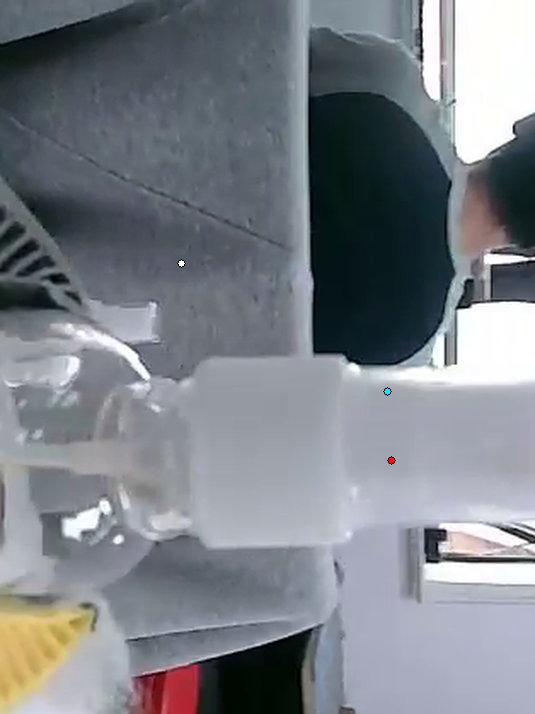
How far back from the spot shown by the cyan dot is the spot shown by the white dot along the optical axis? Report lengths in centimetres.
40.7 centimeters.

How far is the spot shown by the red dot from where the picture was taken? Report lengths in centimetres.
Maybe 8.6 centimeters.

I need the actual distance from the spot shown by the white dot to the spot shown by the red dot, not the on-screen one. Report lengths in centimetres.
Just about 42.1 centimeters.

